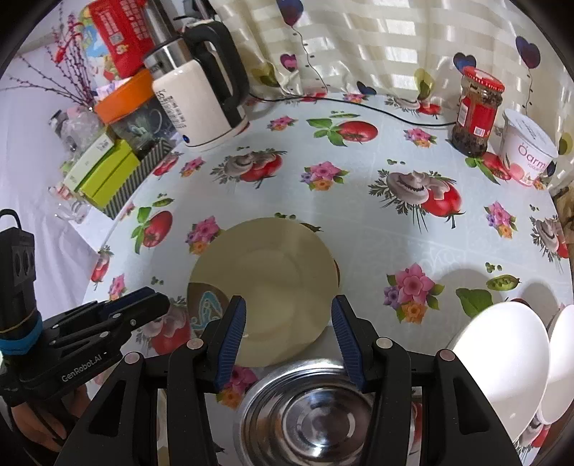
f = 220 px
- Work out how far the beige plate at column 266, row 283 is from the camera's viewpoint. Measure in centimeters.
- 20.7 cm.
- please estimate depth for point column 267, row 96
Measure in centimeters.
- 42.6 cm, roughly.
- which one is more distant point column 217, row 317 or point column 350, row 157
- That's point column 350, row 157.
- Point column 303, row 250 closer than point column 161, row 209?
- Yes
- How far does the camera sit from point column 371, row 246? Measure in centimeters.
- Close to 20.6 cm.
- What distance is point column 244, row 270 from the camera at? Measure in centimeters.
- Around 21.9 cm.
